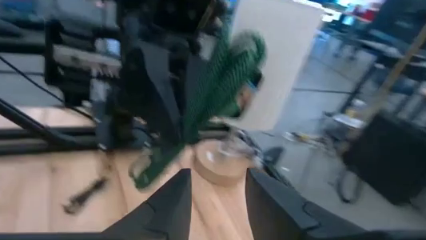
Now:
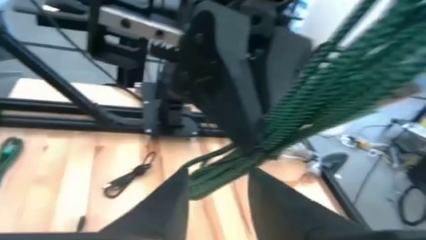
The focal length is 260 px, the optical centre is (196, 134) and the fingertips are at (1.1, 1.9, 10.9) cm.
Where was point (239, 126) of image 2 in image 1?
[166, 128]
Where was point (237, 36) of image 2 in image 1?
[160, 63]
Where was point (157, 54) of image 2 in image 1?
[101, 79]
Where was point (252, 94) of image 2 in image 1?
[174, 103]
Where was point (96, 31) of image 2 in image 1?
[51, 65]
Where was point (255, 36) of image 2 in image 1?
[177, 60]
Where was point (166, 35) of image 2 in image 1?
[108, 65]
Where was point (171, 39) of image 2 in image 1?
[112, 68]
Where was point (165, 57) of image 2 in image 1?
[108, 80]
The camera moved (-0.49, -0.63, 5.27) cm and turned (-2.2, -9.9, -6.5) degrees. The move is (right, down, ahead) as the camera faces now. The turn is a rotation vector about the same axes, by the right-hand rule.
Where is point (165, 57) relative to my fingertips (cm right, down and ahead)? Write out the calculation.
Match in image 1: (108, 80)
Lens distortion: small
With the camera's turn undone = (108, 80) rotated by (2.2, 9.9, 6.5) degrees = (162, 65)
Shift in y = 65 - 57 = 8 px, too small to triangulate
Depth ≈ 16.9 cm
Right of the camera = (x - centre x) * depth / focal length = (165 - 196) * 16.9 / 260 = -2.0 cm
Down from the camera = (y - centre y) * depth / focal length = (57 - 134) * 16.9 / 260 = -5.0 cm
Offset = (right, down, depth) - fingertips = (-2.0, -5.0, 16.9) - (1.1, 1.9, 10.9) = (-3.1, -6.9, 6.0) cm
Between the fingers? no
